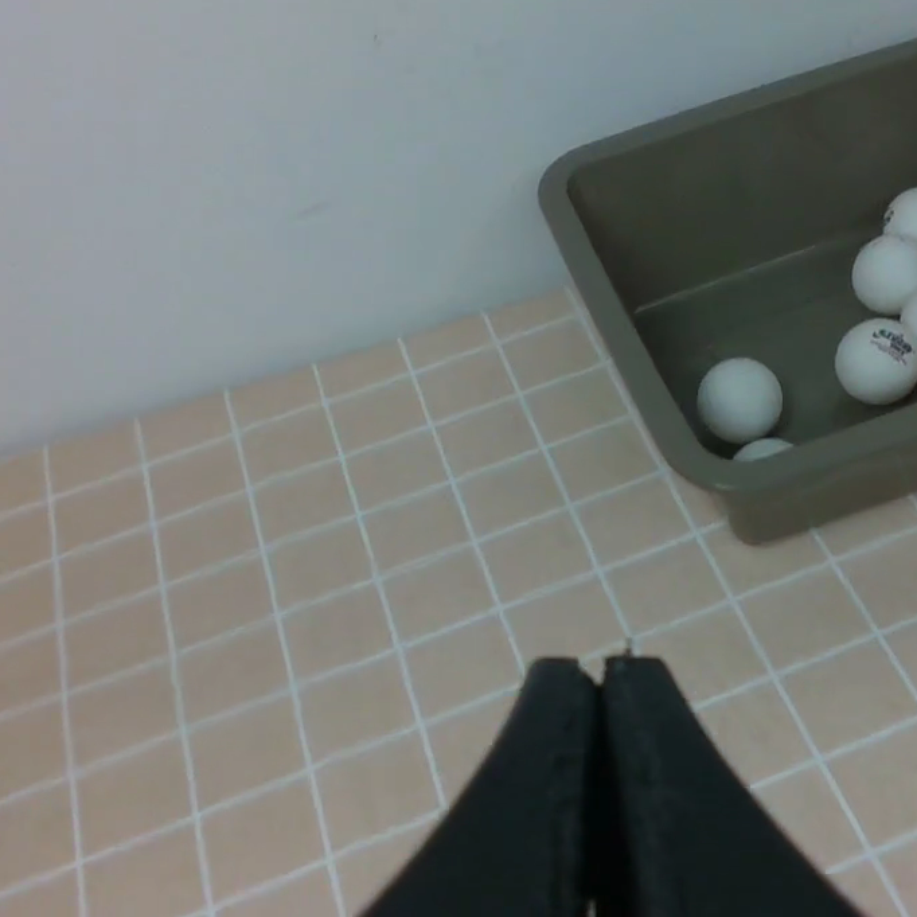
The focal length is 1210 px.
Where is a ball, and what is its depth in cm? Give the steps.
Position in the image: (893, 262)
Edges: (865, 247), (911, 294)
Size in pixels = √((911 - 865)² + (294 - 247)²) = 66 px
Actual size ≈ 3.3 cm
Distance from the camera = focal length × actual size / size in pixels = 1210 × 3.3 / 66 = 60.5 cm
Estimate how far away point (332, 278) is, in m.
0.643
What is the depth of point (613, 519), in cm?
57.5
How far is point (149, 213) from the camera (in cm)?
58.1
